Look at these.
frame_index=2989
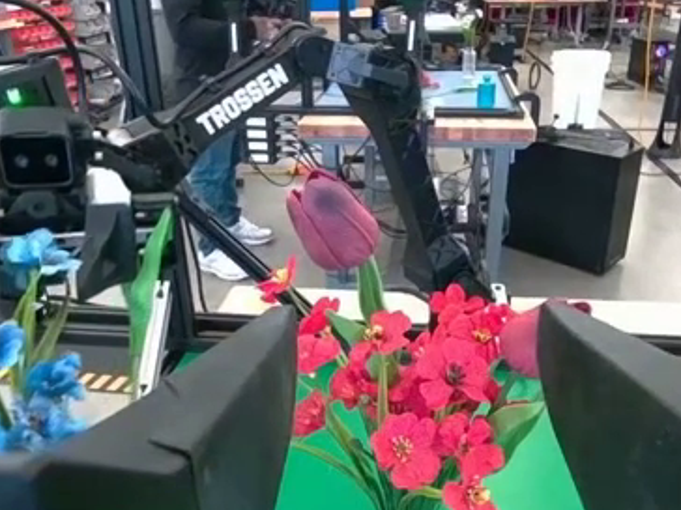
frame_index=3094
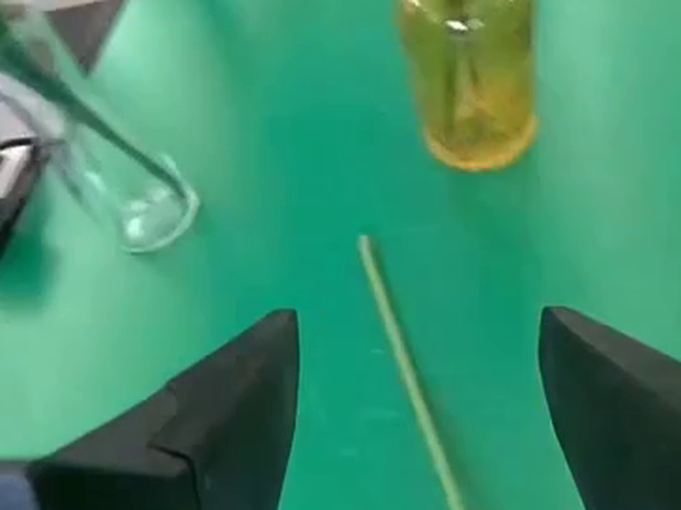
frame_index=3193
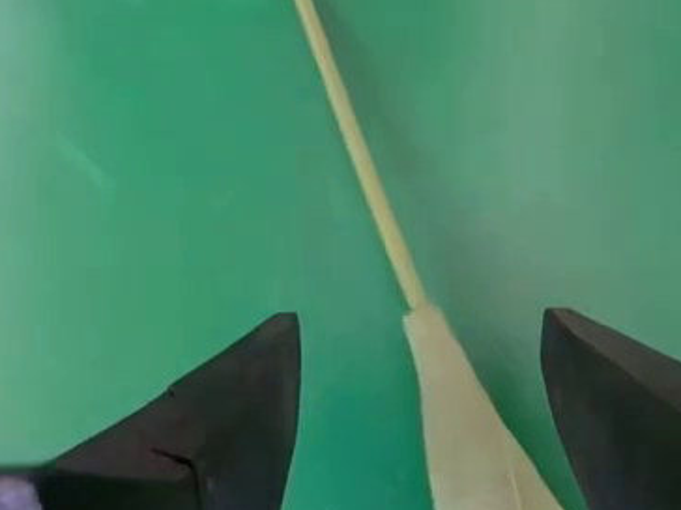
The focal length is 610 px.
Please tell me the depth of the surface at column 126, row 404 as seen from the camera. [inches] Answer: 5.7 inches
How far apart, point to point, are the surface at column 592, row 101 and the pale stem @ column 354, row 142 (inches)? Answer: 2.4 inches
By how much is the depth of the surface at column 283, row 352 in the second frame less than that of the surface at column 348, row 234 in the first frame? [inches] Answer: 6.5 inches
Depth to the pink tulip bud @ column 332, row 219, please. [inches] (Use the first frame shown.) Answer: 10.1 inches
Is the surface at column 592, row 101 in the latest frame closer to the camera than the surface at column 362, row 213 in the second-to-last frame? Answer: yes
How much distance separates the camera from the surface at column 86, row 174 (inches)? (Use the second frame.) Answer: 13.8 inches
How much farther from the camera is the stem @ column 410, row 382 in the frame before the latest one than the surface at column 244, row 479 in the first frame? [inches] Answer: 7.9 inches
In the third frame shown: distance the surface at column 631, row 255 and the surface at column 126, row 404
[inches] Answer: 4.9 inches
